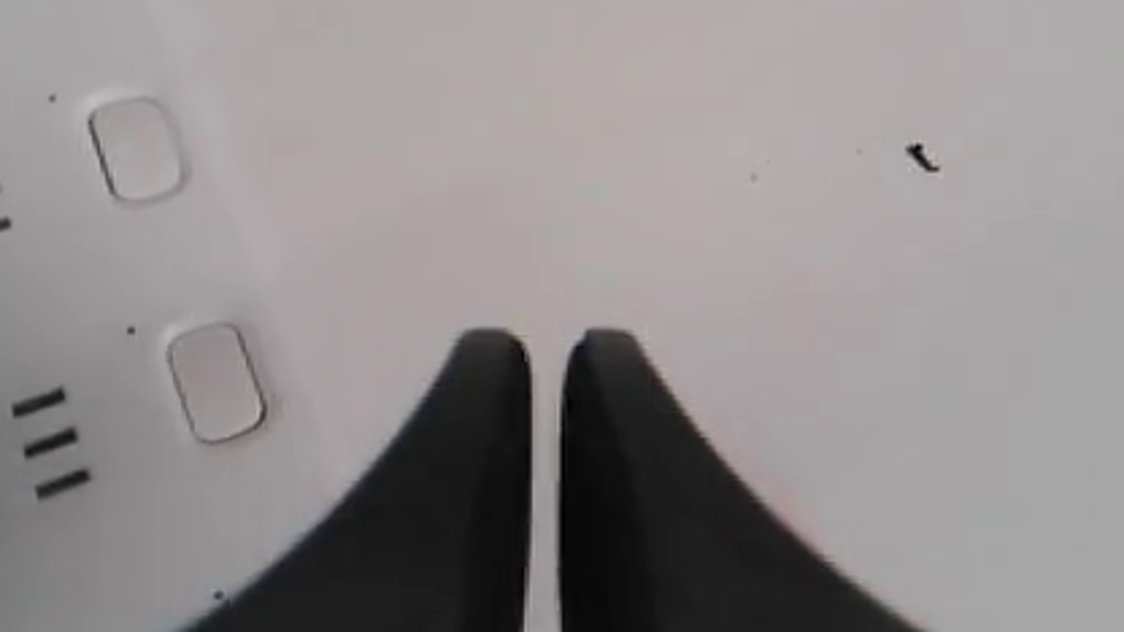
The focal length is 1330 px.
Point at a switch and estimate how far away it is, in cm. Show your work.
Position in the image: (212, 365)
Opposite edges: (198, 331), (234, 435)
Apparent size = √((234 - 198)² + (435 - 331)²) = 110 px
Physical size ≈ 1.8 cm
Depth = focal length × physical size / apparent size = 1330 × 1.8 / 110 = 21.8 cm
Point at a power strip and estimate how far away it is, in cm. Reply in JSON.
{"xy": [74, 449], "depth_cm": 20.1}
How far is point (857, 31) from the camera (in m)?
0.301
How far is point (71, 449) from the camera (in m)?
0.201
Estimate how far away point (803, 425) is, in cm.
25.9
